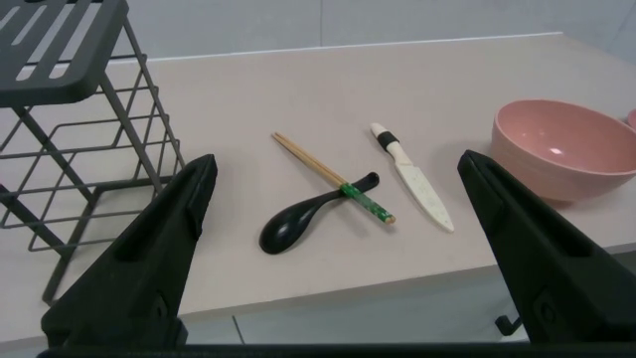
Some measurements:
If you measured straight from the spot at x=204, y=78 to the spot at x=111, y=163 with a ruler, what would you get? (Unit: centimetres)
27.1
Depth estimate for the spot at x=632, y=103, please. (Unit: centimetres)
56.0
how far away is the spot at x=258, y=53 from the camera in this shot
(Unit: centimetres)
72.7
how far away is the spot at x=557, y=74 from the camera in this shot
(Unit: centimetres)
65.6
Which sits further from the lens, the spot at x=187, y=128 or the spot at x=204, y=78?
spot at x=204, y=78
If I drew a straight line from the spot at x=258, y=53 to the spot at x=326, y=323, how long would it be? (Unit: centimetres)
59.5
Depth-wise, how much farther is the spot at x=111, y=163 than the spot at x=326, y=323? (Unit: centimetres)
7.9
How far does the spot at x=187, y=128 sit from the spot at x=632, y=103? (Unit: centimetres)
75.2
